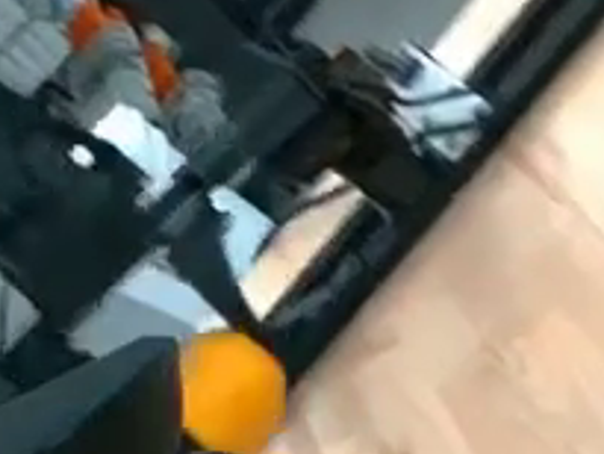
The z-distance from the camera to the spot at pixel 369,216 is 28.9 inches.
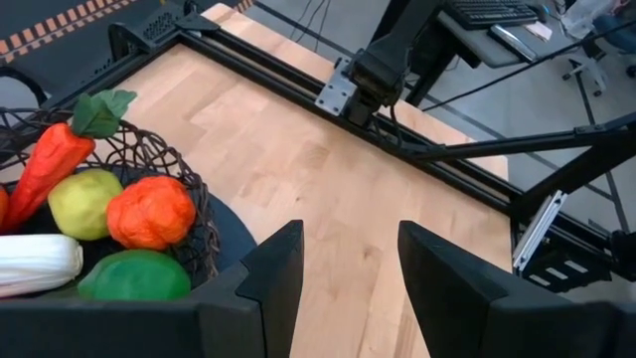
The z-distance from the camera to the spot at pixel 105,266 is 10.8 inches.
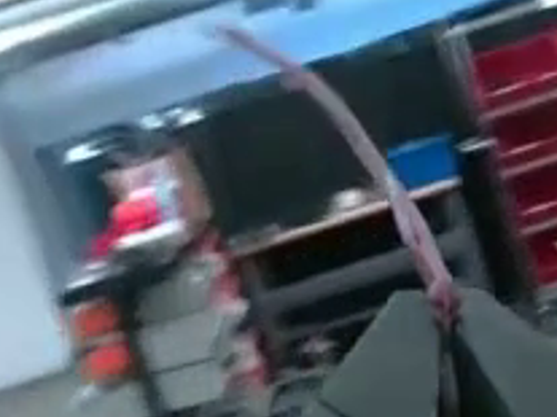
The z-distance from the camera to the spot at pixel 152,221 is 127.2 inches.
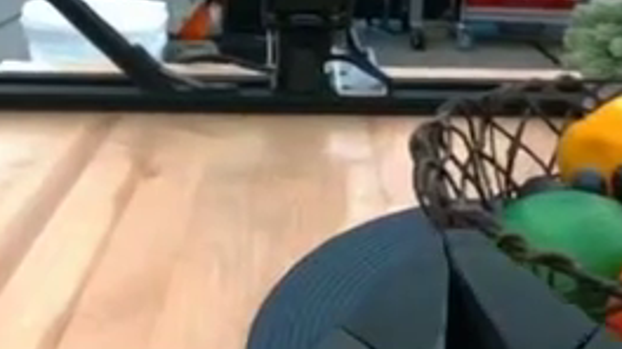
The z-distance from the camera to the spot at pixel 347,121 is 29.3 inches.
